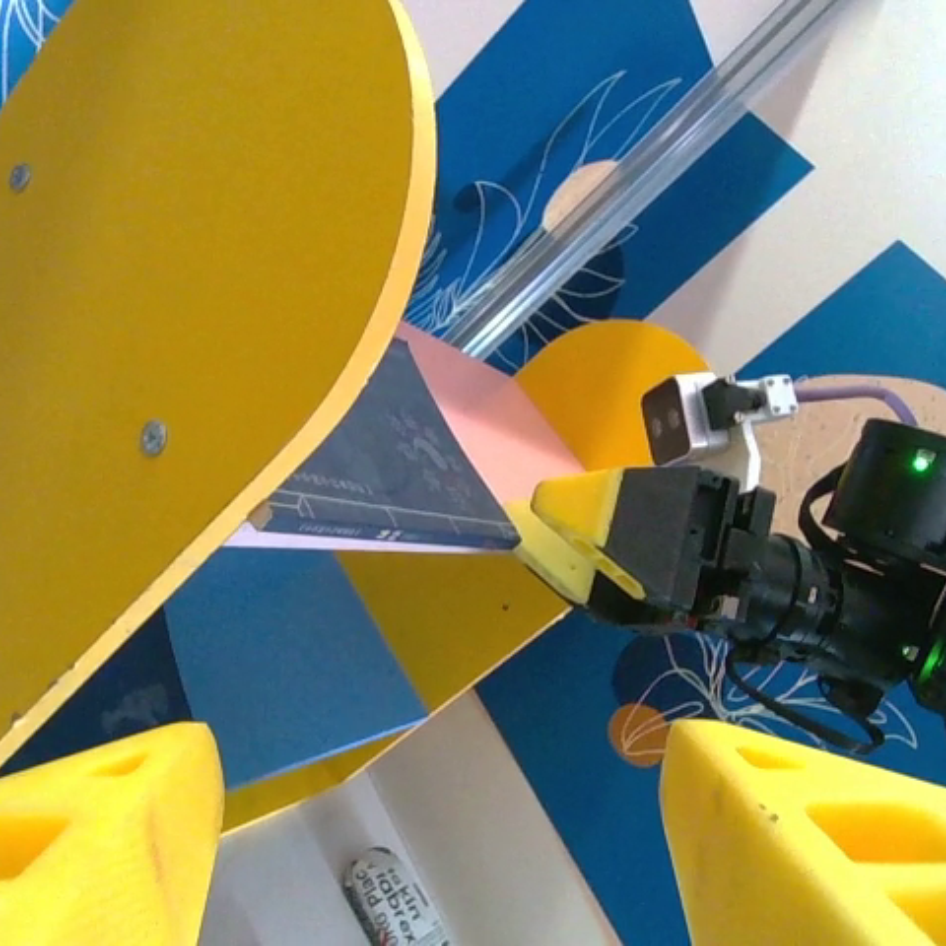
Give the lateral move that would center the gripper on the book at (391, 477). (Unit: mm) With respect to the gripper tips, the lateral displacement of the book at (391, 477) is 18 mm to the left.
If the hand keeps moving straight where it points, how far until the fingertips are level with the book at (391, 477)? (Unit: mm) For the fingertips to be even with the book at (391, 477), the arm must advance 212 mm.
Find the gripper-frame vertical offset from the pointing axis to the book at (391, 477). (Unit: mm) For the arm to point straight at the book at (391, 477), its up/down shift in the tool frame is 66 mm down.
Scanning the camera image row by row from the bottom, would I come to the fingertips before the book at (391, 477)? Yes.
